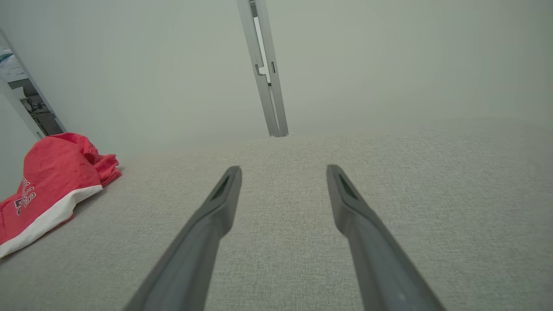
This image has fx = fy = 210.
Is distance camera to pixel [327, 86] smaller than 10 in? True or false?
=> false
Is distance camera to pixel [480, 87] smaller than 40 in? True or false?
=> true
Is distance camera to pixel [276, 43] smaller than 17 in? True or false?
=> false
